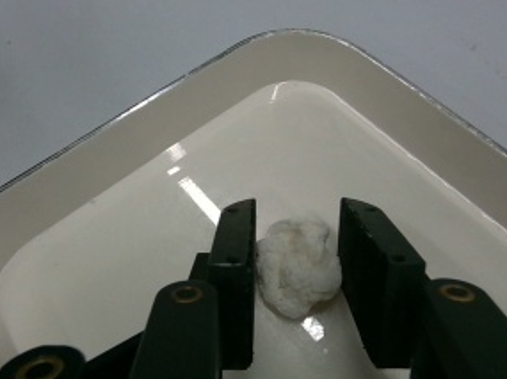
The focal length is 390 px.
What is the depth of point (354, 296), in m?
0.08
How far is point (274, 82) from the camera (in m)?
0.14
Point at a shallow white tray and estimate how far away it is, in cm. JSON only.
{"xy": [294, 127], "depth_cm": 13.7}
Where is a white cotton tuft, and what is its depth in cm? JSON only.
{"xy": [296, 264], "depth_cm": 8.8}
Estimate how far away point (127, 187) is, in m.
0.13
